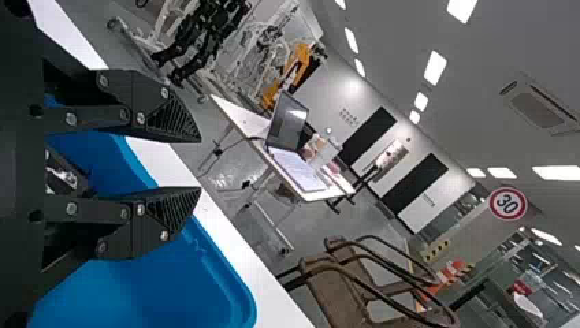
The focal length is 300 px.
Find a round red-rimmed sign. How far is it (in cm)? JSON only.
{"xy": [508, 201], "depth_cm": 404.9}
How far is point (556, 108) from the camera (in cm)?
315.8
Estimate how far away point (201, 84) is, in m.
3.99
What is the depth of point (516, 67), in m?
3.23
